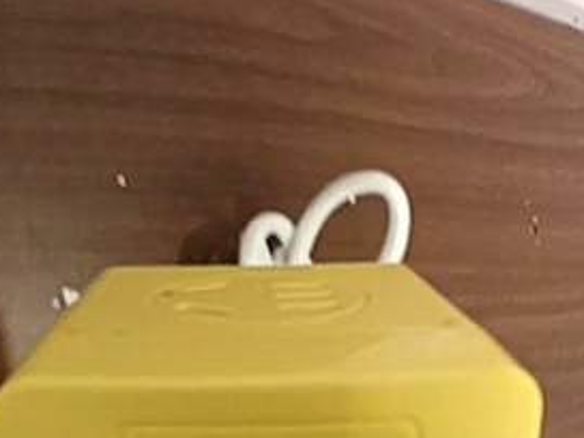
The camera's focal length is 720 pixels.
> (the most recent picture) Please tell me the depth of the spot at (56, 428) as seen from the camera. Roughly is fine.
around 7 cm
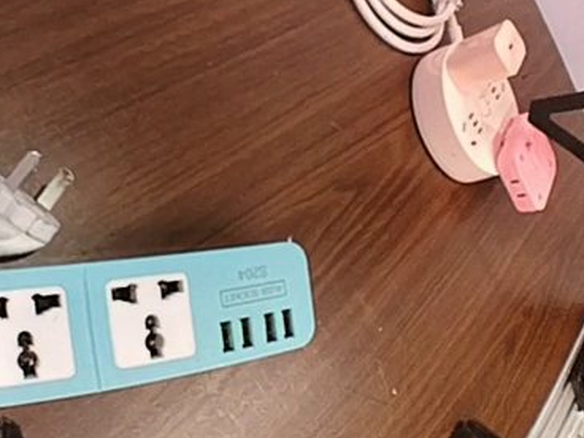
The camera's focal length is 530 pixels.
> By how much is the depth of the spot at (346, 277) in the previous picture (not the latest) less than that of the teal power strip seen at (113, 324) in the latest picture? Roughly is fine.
7 cm
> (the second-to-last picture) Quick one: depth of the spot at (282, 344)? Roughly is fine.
around 8 cm
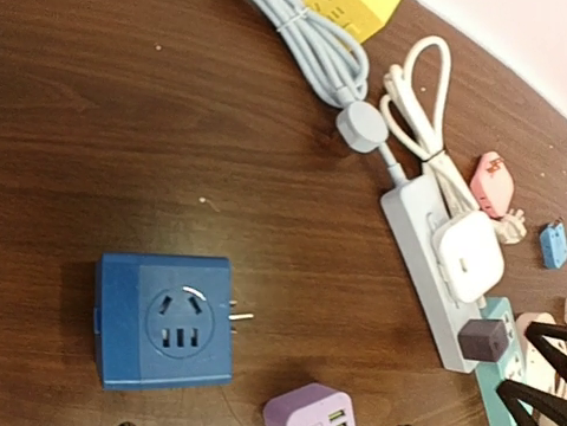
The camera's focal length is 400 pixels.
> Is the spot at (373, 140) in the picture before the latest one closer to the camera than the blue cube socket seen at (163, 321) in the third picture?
no
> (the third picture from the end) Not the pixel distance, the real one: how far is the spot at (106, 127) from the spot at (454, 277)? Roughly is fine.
around 19 cm
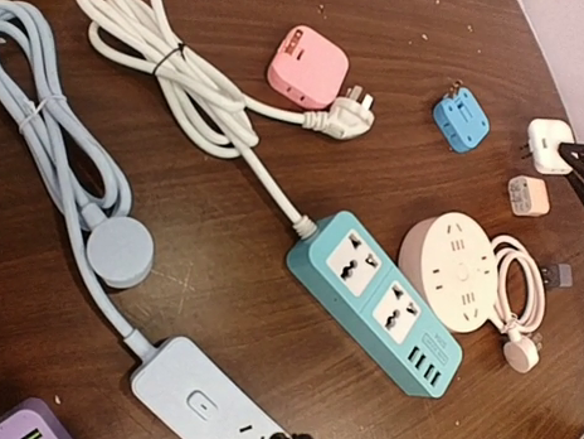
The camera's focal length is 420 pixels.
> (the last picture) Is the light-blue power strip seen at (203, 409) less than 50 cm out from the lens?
yes
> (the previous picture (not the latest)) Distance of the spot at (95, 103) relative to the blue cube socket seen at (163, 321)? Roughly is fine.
around 14 cm
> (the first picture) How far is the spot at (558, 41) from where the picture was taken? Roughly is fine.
around 47 cm
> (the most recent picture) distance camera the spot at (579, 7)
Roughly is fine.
around 56 cm
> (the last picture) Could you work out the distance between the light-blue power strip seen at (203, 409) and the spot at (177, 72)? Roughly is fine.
around 20 cm
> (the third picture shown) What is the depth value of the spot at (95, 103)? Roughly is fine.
around 22 cm
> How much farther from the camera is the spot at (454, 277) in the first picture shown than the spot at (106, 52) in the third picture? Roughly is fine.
13 cm
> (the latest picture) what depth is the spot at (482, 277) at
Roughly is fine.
around 34 cm
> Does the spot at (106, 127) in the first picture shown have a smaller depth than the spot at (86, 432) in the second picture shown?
no
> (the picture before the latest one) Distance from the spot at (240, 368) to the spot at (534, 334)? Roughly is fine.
around 24 cm
